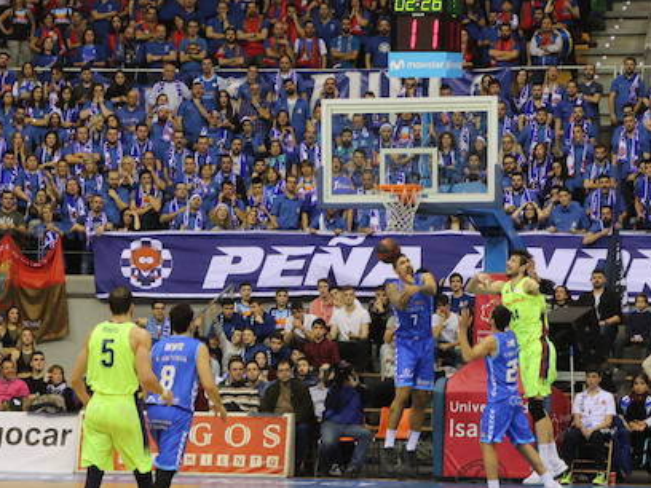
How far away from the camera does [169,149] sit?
29.7 m

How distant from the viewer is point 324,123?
23.7m

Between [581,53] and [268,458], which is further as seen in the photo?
[581,53]

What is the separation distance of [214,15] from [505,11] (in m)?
4.95

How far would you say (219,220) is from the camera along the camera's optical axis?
1112 inches

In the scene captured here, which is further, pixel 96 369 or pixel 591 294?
pixel 591 294

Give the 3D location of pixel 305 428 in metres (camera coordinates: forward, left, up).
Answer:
(24.58, 0.25, -2.29)

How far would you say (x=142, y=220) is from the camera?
28.8 metres

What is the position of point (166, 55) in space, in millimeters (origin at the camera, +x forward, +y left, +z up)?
(31934, 2562, 3051)

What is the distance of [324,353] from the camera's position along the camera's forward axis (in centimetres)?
2504

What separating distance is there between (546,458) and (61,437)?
7.48m

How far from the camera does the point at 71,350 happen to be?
28808 millimetres

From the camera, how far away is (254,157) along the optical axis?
29599mm

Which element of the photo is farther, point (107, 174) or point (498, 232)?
point (107, 174)

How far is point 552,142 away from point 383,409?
5.72m

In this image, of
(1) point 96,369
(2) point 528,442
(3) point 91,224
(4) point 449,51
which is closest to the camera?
(1) point 96,369

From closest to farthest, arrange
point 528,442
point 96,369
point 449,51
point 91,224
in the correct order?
point 96,369 → point 528,442 → point 449,51 → point 91,224

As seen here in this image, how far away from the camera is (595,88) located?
2923cm

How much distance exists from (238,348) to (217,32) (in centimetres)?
772

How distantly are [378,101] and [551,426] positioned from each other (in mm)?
4960

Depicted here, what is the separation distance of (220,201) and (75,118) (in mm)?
3355

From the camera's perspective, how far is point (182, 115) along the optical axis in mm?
30255

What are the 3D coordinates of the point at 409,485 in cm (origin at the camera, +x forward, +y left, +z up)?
(2274, -96, -278)
